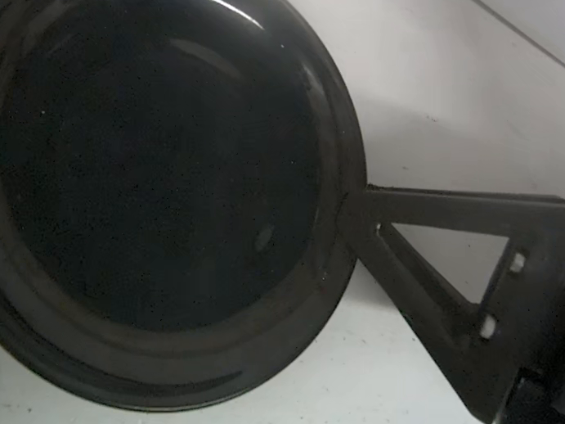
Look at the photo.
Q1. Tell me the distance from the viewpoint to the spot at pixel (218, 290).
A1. Somewhere near 195 millimetres.

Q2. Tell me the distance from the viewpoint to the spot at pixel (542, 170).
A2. Somewhere near 302 millimetres.

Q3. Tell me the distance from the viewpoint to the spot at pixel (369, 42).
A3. Somewhere near 255 millimetres.

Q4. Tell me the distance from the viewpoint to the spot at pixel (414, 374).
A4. Somewhere near 241 millimetres.

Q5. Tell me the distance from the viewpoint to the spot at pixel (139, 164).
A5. Somewhere near 189 millimetres.

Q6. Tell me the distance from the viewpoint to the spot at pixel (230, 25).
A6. Somewhere near 203 millimetres.

